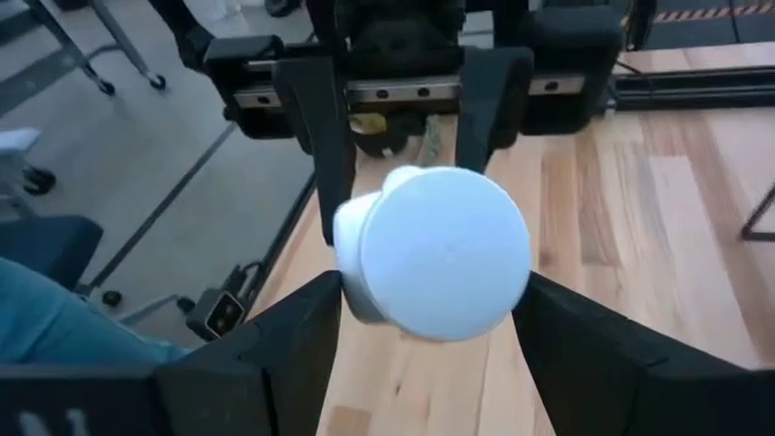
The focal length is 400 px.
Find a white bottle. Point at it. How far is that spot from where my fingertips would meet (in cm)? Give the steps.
Where the fingertips would meet: pixel (432, 289), depth ≈ 10.9 cm
White bottle: pixel (431, 237), depth ≈ 8.7 cm
Ahead = object depth − fingertip depth = 8.7 − 10.9 = -2.2 cm
Right of the fingertips ≈ -0.2 cm
Down from the fingertips ≈ -1.5 cm
Straight-line distance = √(ahead² + right² + down²) = √((-2.2)² + (-0.2)² + (-1.5)²) = 2.7 cm
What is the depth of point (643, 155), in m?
0.518
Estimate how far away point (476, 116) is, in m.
0.161
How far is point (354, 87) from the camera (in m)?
0.191
